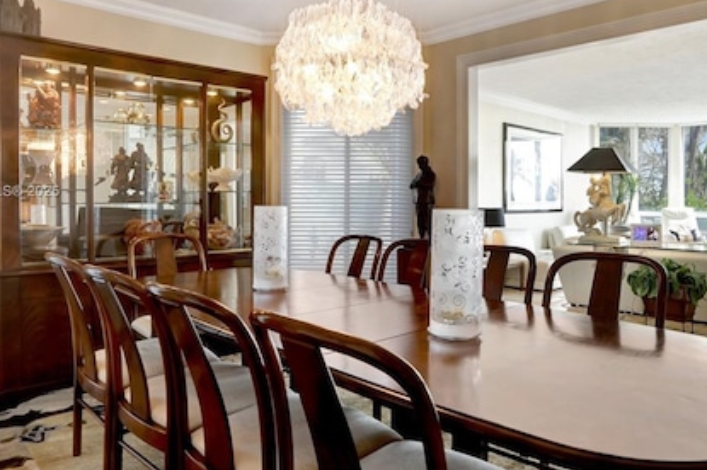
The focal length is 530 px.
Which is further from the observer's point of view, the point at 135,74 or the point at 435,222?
the point at 135,74

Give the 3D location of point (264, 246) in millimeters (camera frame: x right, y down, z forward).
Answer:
(-406, 45, 2499)

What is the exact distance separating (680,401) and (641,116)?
8.57 meters

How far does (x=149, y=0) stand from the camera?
150 inches

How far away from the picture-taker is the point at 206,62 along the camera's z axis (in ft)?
14.2

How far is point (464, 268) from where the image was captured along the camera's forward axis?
5.23ft

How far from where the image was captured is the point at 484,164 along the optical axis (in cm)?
712

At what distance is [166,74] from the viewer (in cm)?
370

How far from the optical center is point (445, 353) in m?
1.47

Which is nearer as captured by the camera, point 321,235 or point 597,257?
point 597,257

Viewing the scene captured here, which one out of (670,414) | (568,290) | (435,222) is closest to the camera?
(670,414)

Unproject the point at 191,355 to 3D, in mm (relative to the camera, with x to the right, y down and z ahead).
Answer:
(-398, 294, 1369)

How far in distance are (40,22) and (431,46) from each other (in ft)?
9.24

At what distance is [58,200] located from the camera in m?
3.41

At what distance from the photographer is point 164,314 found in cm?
141

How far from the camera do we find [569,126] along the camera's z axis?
28.7 ft

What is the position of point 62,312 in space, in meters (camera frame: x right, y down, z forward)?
(-1.75, 0.46, 3.35)

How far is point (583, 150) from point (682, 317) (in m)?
5.02

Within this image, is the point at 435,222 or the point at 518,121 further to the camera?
the point at 518,121

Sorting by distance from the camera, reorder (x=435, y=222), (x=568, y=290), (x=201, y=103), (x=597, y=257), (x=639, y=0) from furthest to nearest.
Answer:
(x=568, y=290) → (x=201, y=103) → (x=639, y=0) → (x=597, y=257) → (x=435, y=222)

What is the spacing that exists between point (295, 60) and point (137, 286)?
4.64ft

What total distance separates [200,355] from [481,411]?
2.27 ft

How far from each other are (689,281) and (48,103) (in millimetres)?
5178
